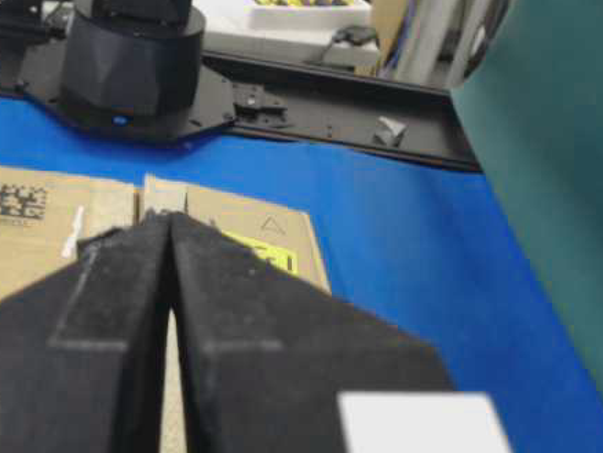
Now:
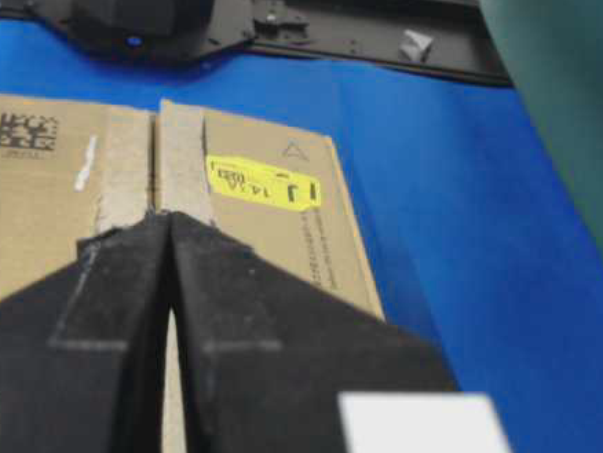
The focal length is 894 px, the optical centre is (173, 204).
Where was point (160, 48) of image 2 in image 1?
[144, 128]
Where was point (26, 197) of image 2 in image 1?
[16, 263]
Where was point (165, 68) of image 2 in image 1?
[149, 147]
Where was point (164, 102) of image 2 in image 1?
[148, 177]
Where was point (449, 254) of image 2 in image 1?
[420, 329]
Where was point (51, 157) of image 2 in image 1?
[40, 226]
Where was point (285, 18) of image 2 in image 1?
[264, 103]
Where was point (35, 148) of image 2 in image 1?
[24, 216]
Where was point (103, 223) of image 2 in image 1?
hidden
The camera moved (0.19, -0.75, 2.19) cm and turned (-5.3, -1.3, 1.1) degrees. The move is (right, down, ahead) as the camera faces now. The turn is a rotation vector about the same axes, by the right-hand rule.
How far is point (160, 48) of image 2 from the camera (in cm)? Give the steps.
Same point in image 1: (144, 128)
Lens distortion: small
With the camera's turn undone = (144, 128) rotated by (5.3, 1.3, -1.1) degrees = (162, 44)
Parallax in y = 44 − 48 = -4 px, too small to triangulate
Depth by eye ≈ 75.4 cm
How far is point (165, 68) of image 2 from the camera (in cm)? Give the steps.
Same point in image 1: (149, 147)
Lens distortion: small
With the camera's turn undone = (149, 147) rotated by (5.3, 1.3, -1.1) degrees = (167, 64)
Parallax in y = 64 − 68 = -4 px, too small to triangulate
Depth by eye ≈ 76.5 cm
